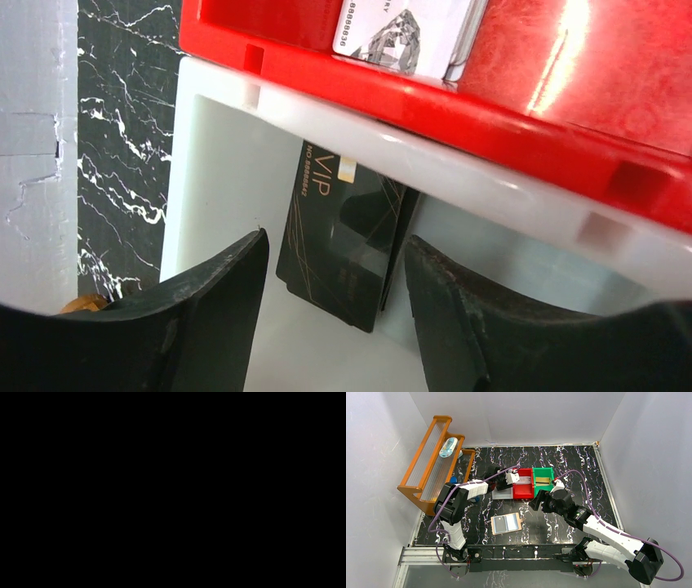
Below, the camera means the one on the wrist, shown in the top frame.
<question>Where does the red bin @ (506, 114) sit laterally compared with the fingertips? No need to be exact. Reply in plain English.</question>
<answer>To line the gripper up with the red bin @ (506, 114), it needs to move 3 centimetres right.</answer>
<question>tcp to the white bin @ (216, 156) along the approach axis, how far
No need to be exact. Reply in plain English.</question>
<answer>Only counting the approach direction, the white bin @ (216, 156) is forward of the fingertip plane by 1 centimetre.</answer>
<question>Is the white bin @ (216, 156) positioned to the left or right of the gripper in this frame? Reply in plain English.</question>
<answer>From the hand's current position, the white bin @ (216, 156) is to the left.</answer>
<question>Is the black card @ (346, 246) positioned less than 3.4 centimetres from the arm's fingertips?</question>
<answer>yes</answer>
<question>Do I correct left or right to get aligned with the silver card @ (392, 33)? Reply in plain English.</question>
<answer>In the photo, the silver card @ (392, 33) is found to the right of the gripper.</answer>
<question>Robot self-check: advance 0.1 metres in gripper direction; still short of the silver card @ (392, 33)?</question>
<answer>no</answer>
